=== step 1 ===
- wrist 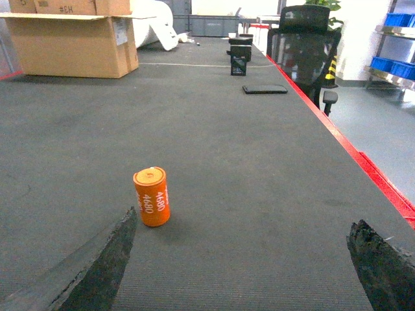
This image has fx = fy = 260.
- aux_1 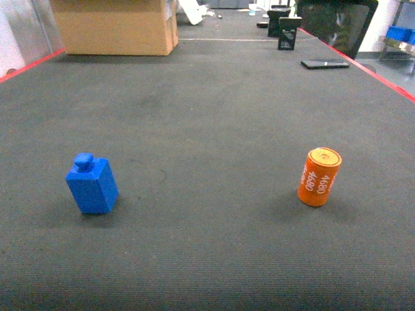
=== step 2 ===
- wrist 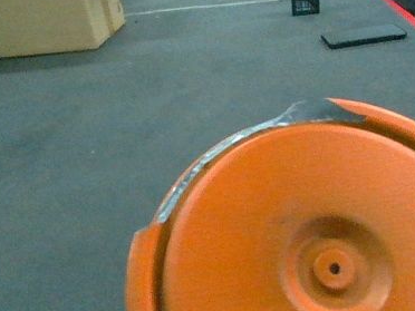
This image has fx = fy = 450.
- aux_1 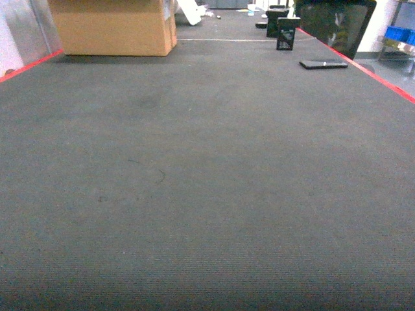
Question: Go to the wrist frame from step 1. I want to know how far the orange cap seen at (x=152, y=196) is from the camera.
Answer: 360 mm.

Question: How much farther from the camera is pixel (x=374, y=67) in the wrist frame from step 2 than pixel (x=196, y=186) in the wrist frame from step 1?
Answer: 352 mm.

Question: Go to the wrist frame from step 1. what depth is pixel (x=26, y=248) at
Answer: 353 mm.

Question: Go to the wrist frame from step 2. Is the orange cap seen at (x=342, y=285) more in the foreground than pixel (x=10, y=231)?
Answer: Yes.

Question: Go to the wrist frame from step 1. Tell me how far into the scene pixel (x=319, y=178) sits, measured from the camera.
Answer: 516 mm.

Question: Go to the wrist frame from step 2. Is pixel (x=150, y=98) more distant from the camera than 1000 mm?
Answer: No.

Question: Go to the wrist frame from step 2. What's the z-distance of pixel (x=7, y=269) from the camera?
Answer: 476 mm.

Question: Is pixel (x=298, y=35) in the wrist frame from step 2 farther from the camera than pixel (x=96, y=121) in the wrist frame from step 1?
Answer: Yes.

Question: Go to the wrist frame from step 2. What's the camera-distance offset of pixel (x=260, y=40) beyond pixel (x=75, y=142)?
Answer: 339 mm.

